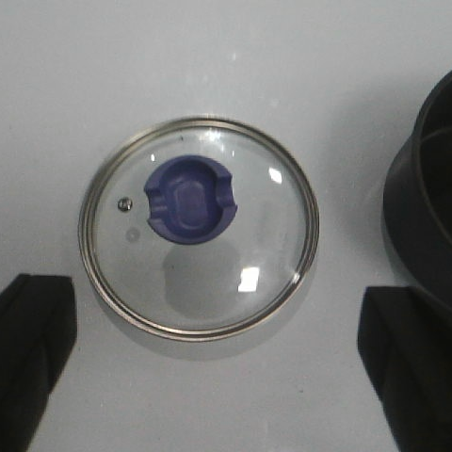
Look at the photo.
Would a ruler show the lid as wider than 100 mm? yes
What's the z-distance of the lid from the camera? Maybe 290 mm.
